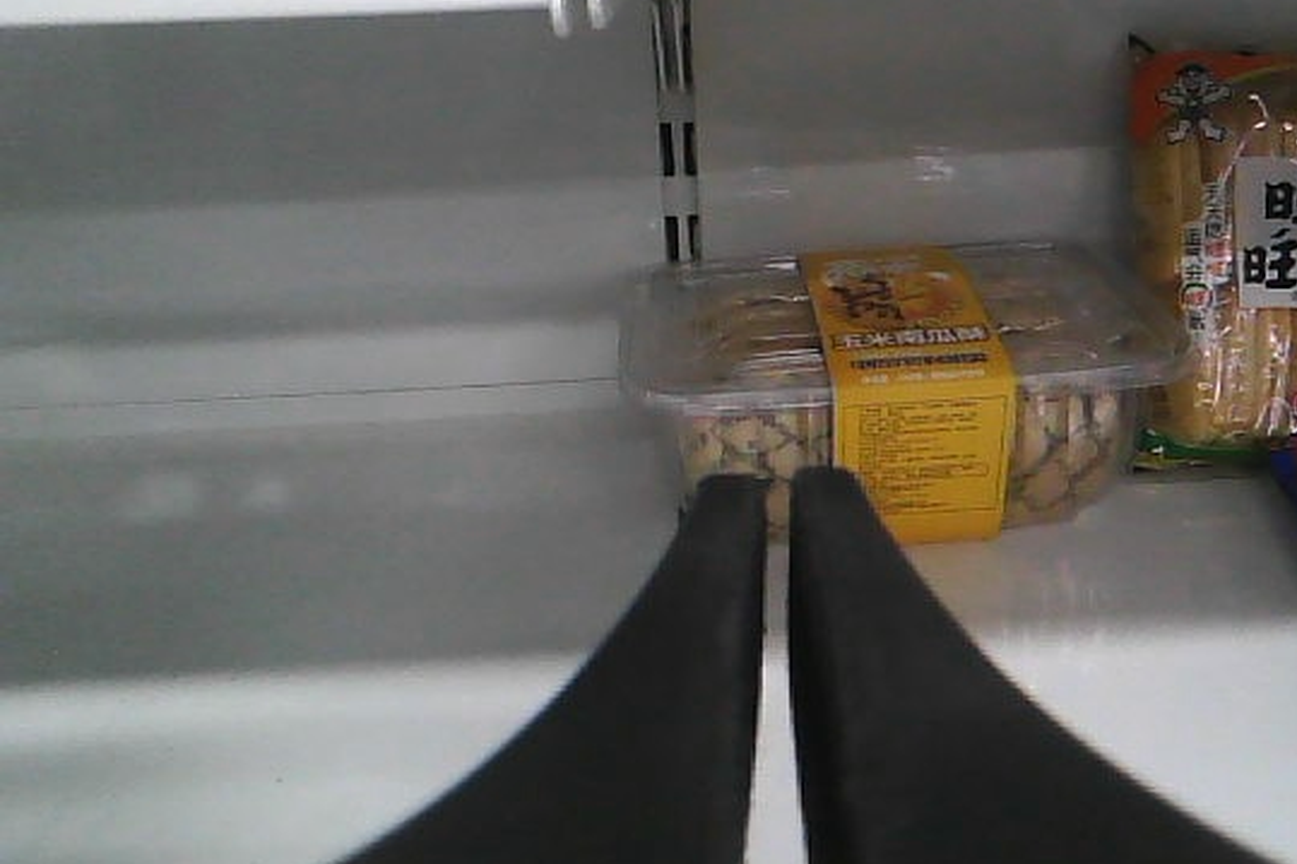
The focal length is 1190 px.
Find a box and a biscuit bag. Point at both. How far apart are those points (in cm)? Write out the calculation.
Box: at (718, 338), depth ≈ 51.8 cm
Biscuit bag: at (1254, 145), depth ≈ 55.1 cm
Offset in the image plane ≈ 26.1 cm
Depth offset = 55.1 - 51.8 = 3.3 cm
Distance = √(offset in the image plane² + depth offset²) = √(26.1² + 3.3²) = 26.3 cm
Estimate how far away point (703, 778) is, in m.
0.067
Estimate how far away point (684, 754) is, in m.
0.070
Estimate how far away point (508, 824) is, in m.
0.062
